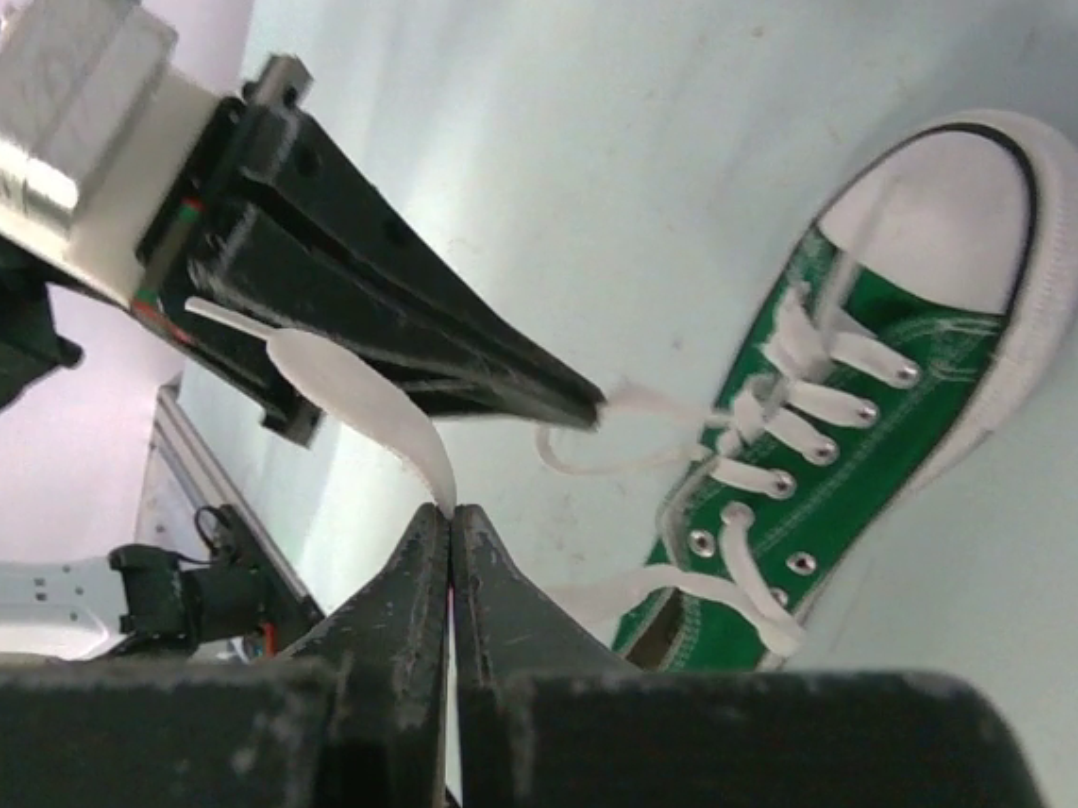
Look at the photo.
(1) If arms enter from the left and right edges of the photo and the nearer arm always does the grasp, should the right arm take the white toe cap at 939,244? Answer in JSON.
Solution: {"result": "yes"}
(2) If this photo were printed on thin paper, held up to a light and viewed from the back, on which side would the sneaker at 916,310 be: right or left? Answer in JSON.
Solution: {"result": "left"}
